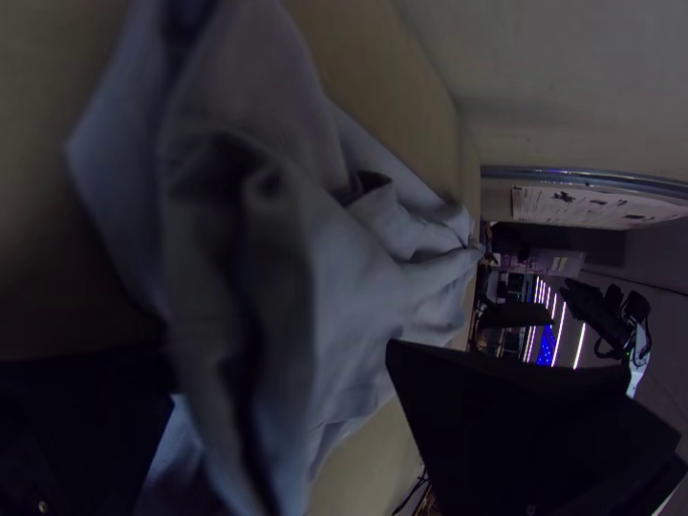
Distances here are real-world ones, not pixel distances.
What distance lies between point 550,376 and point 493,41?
1.436 feet

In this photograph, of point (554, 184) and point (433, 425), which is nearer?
point (433, 425)

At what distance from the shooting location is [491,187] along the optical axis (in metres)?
1.166

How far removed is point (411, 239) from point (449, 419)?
0.162 metres

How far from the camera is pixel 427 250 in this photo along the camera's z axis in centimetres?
27.0

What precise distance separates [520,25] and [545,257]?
4.579 meters

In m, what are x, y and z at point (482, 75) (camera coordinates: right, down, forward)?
(0.224, -0.277, 0.421)

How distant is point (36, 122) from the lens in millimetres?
53

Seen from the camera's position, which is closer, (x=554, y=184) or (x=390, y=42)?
(x=390, y=42)

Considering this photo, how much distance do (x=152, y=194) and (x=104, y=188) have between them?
1.4 cm

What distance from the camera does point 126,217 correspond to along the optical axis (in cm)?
7.6

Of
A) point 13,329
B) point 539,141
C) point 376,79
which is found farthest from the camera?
point 539,141

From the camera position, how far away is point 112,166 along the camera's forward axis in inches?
2.76

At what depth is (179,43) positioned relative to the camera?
0.257 ft

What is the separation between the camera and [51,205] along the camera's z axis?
6.1cm

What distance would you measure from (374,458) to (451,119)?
0.480m

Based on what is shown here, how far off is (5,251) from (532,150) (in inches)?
36.10

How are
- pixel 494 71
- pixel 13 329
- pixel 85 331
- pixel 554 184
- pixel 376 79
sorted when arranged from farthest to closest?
pixel 554 184, pixel 494 71, pixel 376 79, pixel 85 331, pixel 13 329

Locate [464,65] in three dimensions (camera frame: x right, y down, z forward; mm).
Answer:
(188, -277, 402)

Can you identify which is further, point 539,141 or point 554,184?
point 554,184

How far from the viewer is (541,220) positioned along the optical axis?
179.4 cm

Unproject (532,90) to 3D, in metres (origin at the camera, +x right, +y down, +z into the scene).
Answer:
(0.326, -0.273, 0.432)

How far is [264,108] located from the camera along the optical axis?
0.357ft
